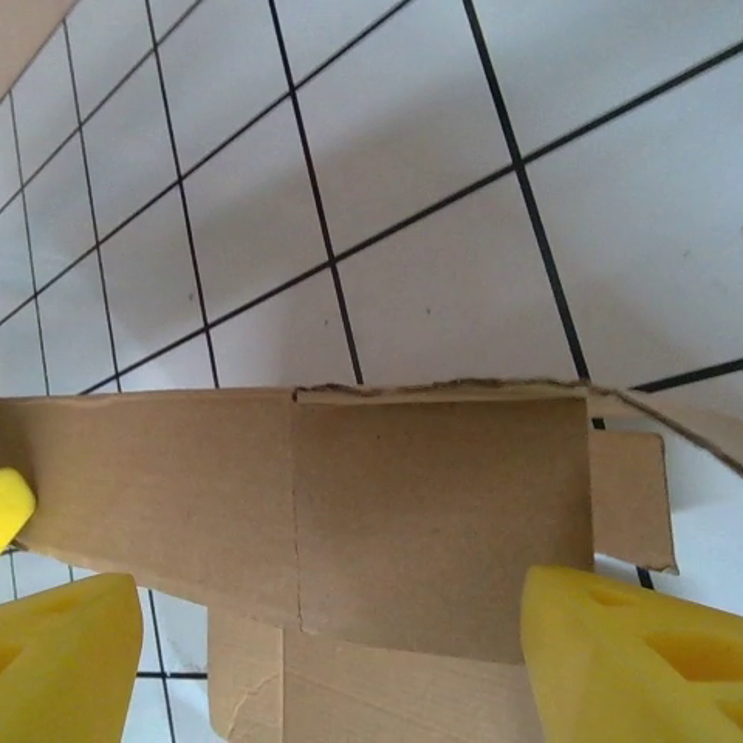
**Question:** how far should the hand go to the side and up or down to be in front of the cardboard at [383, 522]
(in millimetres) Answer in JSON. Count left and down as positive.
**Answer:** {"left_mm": -10, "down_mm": -1}

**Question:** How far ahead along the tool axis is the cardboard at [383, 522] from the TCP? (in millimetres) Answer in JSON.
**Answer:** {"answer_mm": 17}

